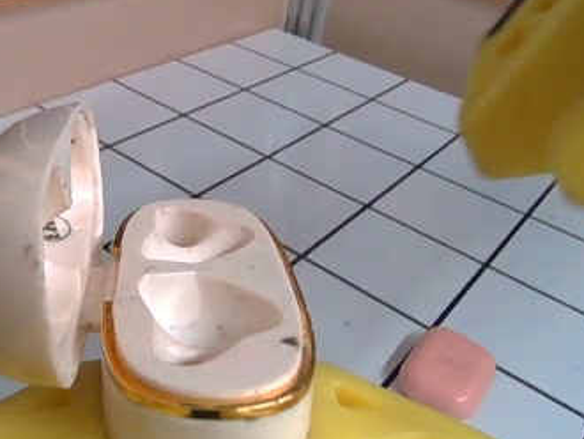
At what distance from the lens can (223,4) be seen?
809 millimetres

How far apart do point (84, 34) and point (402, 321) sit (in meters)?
0.394

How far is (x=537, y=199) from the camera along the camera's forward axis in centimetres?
65.8

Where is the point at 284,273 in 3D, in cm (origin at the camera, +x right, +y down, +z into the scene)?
(-0.1, 0.6, 8.5)

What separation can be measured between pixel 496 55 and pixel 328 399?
0.367ft

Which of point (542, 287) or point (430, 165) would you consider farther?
point (430, 165)

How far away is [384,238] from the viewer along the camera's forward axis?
0.557 metres

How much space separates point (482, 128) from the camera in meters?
0.154

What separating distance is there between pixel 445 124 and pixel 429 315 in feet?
1.045

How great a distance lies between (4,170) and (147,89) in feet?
2.132

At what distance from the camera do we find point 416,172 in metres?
0.657

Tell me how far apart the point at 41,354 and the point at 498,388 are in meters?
0.416

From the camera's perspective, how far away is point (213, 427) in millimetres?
64

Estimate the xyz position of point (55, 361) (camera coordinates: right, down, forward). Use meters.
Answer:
(-0.023, 0.014, 0.068)

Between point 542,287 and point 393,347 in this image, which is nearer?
point 393,347

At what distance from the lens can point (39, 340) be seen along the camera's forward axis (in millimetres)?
65

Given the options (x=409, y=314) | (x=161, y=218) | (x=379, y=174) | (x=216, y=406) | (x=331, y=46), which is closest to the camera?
(x=216, y=406)

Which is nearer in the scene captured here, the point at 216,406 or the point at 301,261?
the point at 216,406

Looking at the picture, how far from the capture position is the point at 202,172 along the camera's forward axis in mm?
584

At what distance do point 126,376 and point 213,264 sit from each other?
22mm

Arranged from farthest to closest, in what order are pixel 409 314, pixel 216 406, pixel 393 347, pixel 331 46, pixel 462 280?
1. pixel 331 46
2. pixel 462 280
3. pixel 409 314
4. pixel 393 347
5. pixel 216 406

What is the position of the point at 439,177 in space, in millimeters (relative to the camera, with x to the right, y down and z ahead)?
(130, -39, 655)

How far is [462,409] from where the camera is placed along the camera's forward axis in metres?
0.411
